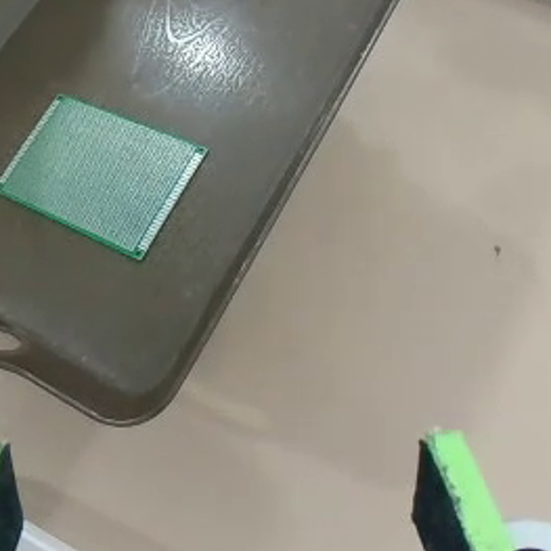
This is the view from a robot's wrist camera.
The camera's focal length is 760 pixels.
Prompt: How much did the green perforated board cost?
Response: The photo can't show what the board cost.

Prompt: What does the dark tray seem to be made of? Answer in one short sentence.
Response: It seems to be made of metal.

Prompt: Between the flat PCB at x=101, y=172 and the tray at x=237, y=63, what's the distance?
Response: approx. 117 mm

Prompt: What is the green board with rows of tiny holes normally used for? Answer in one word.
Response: Electronics

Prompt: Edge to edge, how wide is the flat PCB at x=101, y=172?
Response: approx. 83 mm

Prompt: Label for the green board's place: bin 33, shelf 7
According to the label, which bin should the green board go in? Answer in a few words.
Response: Bin 33

